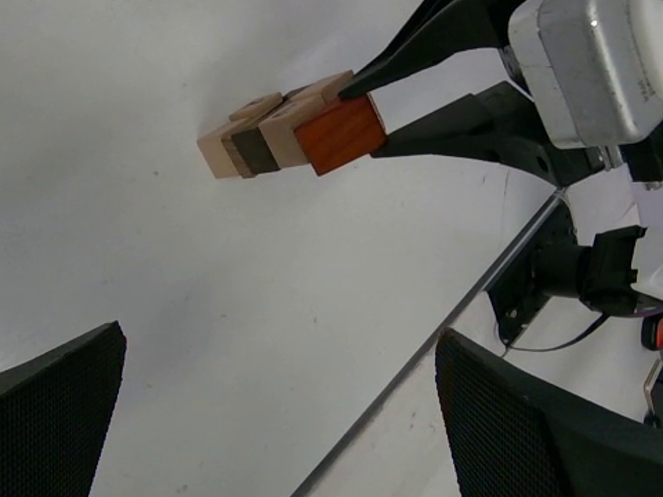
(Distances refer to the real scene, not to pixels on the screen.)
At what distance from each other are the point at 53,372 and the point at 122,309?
9.83 inches

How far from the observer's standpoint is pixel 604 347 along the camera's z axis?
2.766ft

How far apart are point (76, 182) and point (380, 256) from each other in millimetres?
273

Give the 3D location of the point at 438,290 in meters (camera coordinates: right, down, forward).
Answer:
(0.109, 0.044, 0.561)

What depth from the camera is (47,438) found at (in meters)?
0.10

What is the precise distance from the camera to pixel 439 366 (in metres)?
0.14

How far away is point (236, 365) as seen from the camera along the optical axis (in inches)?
15.80

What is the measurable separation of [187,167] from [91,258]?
89mm

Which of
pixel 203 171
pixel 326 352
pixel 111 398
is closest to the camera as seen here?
pixel 111 398

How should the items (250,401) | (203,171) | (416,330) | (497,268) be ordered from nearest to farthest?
(203,171), (250,401), (416,330), (497,268)

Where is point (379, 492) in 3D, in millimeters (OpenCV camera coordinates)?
(46, 234, 510)

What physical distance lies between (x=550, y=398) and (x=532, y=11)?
0.319 ft

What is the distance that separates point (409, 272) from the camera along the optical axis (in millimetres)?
529

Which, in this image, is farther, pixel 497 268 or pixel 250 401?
pixel 497 268

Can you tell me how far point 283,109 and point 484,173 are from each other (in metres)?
0.34

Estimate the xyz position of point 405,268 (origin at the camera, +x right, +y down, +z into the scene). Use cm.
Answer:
(7.0, 2.0, 52.5)

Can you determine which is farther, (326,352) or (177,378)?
(326,352)

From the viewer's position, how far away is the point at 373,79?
0.846ft

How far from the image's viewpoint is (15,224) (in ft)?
0.97

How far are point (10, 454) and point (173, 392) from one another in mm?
291

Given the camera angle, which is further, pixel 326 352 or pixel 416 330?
pixel 416 330

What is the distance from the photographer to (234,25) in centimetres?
38.8

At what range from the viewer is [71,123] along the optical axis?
316 millimetres
